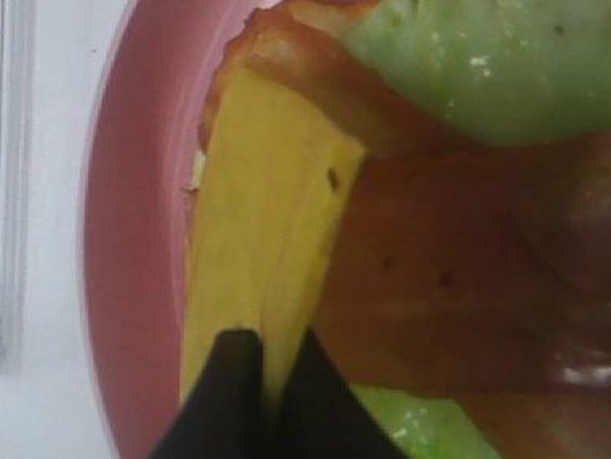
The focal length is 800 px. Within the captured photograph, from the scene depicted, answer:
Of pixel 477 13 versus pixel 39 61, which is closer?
pixel 477 13

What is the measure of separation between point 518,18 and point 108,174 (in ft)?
0.358

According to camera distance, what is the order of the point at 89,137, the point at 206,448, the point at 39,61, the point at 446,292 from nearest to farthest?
the point at 206,448 < the point at 446,292 < the point at 89,137 < the point at 39,61

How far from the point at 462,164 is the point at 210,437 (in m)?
0.073

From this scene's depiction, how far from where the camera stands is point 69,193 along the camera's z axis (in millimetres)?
257

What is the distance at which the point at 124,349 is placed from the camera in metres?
0.201

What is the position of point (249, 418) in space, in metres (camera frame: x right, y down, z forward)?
(-0.007, 0.022, 0.094)

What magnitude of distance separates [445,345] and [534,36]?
5.5cm

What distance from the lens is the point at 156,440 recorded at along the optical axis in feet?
0.656

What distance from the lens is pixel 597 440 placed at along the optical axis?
13.4 centimetres

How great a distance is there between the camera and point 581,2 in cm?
13.0

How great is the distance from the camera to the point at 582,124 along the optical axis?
0.132 metres

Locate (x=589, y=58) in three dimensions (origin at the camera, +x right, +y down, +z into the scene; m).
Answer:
(0.045, -0.027, 0.130)

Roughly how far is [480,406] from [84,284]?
10.3 centimetres

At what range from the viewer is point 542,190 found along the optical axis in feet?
0.436

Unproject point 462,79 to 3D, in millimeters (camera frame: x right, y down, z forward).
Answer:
(27, -26, 141)

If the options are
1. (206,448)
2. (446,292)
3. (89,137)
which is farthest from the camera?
(89,137)

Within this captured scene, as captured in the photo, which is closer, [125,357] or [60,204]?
[125,357]

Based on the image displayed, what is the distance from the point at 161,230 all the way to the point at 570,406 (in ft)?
0.362

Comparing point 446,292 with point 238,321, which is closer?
point 238,321

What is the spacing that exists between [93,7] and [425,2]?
0.134 meters

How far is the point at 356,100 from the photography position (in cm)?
15.0

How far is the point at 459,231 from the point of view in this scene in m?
0.142
